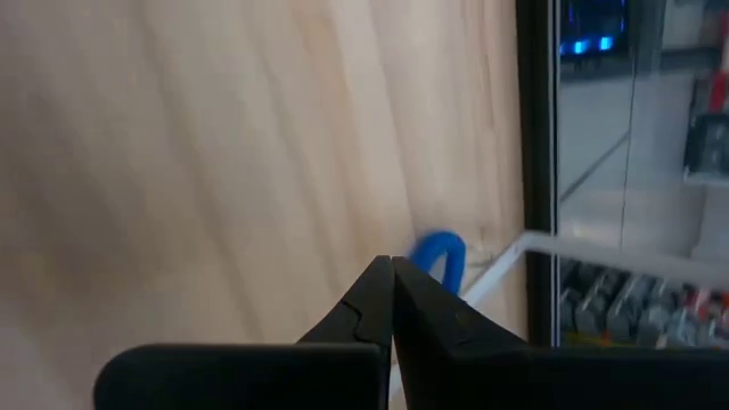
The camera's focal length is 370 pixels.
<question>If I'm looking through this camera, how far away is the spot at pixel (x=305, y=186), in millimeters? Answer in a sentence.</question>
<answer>In this image, the depth of the spot at pixel (x=305, y=186) is roughly 140 millimeters.</answer>
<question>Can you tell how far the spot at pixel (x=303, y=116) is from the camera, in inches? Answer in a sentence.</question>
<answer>The distance between the lens and the spot at pixel (x=303, y=116) is 5.3 inches.</answer>
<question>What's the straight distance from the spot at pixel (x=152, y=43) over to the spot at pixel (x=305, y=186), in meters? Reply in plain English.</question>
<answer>Straight-line distance, the spot at pixel (x=152, y=43) to the spot at pixel (x=305, y=186): 0.066 meters.</answer>
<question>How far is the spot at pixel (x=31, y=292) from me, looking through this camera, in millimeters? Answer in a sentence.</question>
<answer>The distance between the lens and the spot at pixel (x=31, y=292) is 88 millimeters.</answer>
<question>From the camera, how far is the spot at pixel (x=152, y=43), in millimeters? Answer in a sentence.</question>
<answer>From the lens, the spot at pixel (x=152, y=43) is about 98 millimeters away.</answer>
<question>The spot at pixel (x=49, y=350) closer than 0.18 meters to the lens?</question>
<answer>yep</answer>
